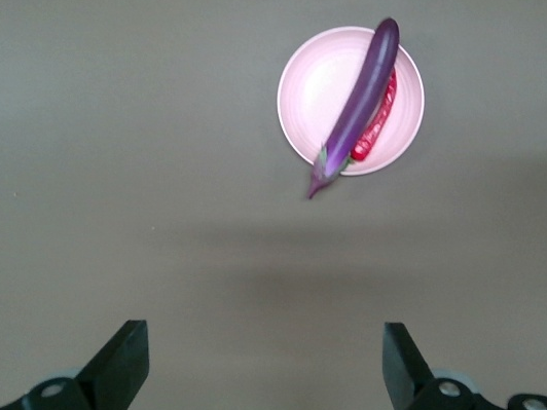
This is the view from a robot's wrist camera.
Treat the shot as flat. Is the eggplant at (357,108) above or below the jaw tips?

Above.

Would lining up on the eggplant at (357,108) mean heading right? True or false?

True.

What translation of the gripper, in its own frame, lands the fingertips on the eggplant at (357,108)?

91 mm right, 122 mm up and 346 mm forward.

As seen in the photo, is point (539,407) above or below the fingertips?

Below.

